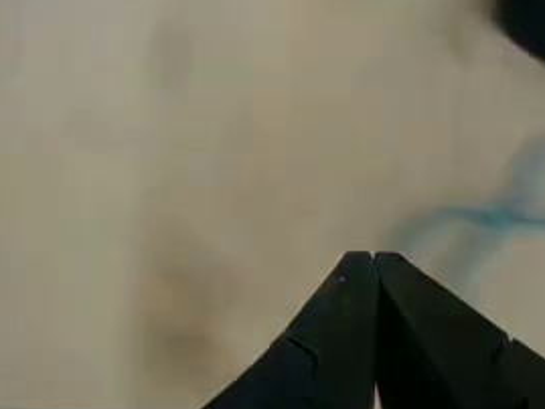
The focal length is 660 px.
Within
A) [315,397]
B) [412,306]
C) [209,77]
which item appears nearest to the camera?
[315,397]

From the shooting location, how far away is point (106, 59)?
7.76 inches

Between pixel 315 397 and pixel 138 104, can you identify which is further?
pixel 138 104

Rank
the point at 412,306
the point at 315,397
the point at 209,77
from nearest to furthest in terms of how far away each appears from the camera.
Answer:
the point at 315,397 → the point at 412,306 → the point at 209,77

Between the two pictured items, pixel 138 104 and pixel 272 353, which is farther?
pixel 138 104

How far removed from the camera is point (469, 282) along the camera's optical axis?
0.20m

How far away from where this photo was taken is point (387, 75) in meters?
0.20

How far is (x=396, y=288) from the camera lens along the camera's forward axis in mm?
90

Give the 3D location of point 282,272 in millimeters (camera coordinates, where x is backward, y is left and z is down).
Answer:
(-203, -3, 21)

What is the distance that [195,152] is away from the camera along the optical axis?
200 millimetres

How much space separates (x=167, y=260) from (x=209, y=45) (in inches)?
2.62

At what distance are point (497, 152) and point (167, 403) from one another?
12.8cm

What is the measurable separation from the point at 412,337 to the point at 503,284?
14.0cm

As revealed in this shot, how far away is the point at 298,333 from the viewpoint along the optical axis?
0.08 meters

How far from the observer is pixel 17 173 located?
200 millimetres

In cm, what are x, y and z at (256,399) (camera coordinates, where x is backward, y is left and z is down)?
(-6.1, 0.1, 1.8)

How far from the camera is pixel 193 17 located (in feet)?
0.64

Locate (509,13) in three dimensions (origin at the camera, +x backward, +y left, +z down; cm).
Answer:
(-19.4, -7.2, -5.8)

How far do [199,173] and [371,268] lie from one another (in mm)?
110

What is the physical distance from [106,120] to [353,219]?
0.266ft

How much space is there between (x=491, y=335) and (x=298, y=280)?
0.426ft

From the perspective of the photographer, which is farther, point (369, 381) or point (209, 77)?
point (209, 77)

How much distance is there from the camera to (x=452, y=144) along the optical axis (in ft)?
0.66
